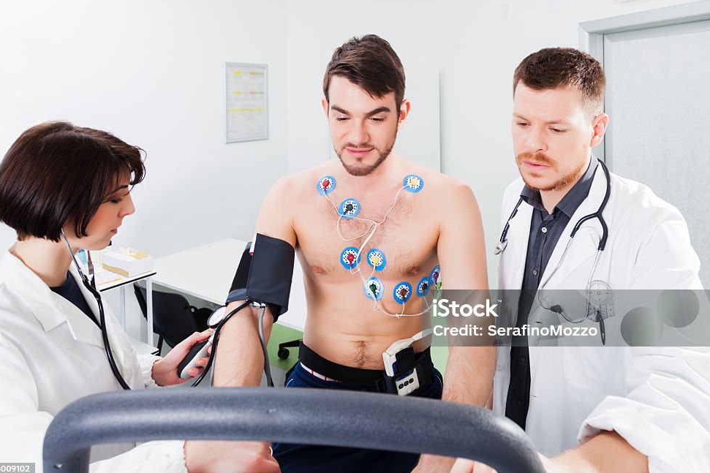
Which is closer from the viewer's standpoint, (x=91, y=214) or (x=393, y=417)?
(x=393, y=417)

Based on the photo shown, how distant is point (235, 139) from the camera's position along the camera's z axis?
4257 mm

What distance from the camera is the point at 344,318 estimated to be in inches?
59.6

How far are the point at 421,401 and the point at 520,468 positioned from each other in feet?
0.26

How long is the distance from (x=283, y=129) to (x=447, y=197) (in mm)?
3474

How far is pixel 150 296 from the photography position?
3052mm

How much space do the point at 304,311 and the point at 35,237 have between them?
65.2 inches

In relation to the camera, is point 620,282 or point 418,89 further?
point 418,89

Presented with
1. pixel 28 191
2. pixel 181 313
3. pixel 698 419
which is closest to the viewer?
pixel 698 419

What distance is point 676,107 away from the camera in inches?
121

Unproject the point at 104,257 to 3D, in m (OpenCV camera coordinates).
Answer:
(-1.35, 0.11, 3.04)

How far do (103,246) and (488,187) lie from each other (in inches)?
116

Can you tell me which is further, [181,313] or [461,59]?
[461,59]

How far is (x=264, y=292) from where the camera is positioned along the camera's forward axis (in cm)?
127

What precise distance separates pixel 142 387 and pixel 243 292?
1.28 feet

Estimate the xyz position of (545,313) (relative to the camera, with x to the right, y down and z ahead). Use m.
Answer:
(0.44, 0.18, 1.30)

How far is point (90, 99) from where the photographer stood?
10.8 ft

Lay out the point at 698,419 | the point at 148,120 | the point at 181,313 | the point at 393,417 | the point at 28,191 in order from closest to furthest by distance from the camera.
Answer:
the point at 393,417 → the point at 698,419 → the point at 28,191 → the point at 181,313 → the point at 148,120

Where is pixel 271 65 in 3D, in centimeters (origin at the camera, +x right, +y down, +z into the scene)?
(-67, -137, 452)

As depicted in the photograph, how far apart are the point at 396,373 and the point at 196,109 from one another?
3.08m

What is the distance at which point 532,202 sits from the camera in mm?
1421

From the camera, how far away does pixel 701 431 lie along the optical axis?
80 centimetres

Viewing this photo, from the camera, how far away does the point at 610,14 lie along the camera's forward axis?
3.11m
